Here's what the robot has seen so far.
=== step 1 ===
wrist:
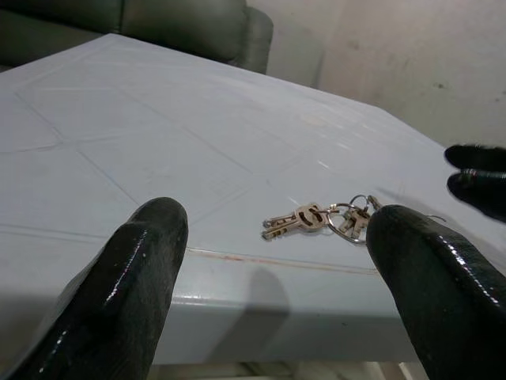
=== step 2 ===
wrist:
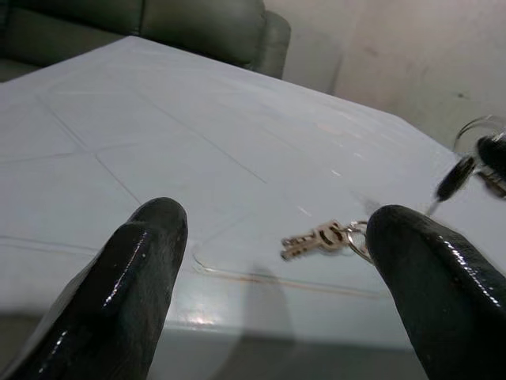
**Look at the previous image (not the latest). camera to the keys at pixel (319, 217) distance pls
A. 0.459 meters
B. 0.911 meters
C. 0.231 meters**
C

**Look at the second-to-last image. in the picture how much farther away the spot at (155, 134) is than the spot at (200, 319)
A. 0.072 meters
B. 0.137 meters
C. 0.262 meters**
B

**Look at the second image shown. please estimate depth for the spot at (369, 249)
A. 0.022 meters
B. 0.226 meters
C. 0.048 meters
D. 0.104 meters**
D

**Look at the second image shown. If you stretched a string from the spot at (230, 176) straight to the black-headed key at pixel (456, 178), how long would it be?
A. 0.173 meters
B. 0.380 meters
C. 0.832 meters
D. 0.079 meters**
A

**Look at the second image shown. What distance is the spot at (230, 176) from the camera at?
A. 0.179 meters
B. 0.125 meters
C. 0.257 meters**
C

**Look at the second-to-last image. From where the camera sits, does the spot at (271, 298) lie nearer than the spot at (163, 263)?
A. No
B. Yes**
A

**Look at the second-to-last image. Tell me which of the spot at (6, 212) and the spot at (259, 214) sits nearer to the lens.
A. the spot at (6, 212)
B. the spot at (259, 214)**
A

